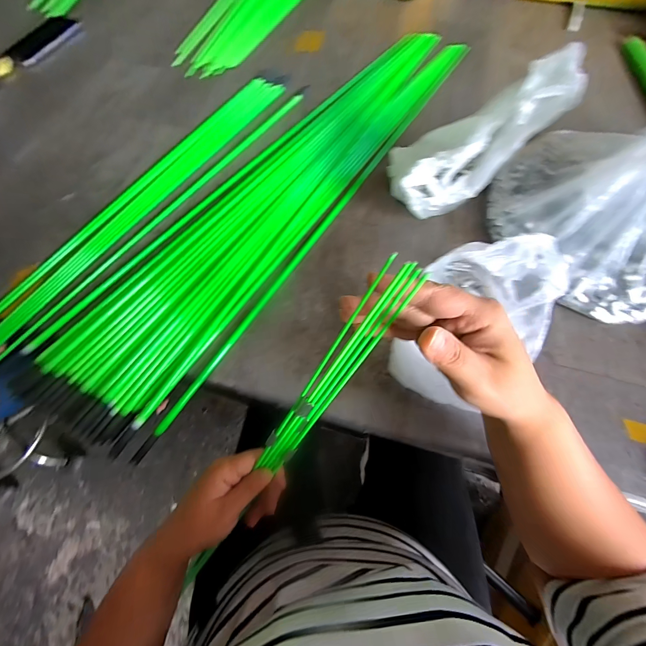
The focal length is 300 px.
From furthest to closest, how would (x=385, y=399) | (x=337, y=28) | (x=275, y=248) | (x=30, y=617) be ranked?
(x=30, y=617), (x=337, y=28), (x=275, y=248), (x=385, y=399)

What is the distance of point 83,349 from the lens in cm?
35.4

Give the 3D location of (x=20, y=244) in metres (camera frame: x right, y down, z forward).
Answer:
(-0.419, -0.109, 0.416)

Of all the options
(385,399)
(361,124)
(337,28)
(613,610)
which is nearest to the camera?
(613,610)

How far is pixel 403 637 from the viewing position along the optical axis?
19.0cm

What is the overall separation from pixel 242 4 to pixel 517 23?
61.1 cm

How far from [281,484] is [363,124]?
0.551 metres

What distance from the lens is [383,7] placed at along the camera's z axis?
69.0cm

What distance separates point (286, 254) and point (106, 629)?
0.405 m

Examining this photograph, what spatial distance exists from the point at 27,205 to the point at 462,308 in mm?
604

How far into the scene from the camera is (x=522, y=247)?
0.319m

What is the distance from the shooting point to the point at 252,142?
0.511 meters

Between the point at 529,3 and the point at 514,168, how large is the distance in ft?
1.808

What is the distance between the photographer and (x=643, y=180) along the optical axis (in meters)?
0.288

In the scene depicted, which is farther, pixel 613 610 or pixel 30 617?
pixel 30 617

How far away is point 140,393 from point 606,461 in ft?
1.709

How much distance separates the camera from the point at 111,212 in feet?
1.459

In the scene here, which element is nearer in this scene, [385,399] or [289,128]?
[385,399]

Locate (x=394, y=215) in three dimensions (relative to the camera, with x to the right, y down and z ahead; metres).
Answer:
(0.110, -0.164, 0.459)

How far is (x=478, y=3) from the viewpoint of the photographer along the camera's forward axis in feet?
2.345

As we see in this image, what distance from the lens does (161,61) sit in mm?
592

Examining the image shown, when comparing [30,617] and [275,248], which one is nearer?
[275,248]

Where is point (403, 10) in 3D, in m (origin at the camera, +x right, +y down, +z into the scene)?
(0.191, -0.739, 0.710)
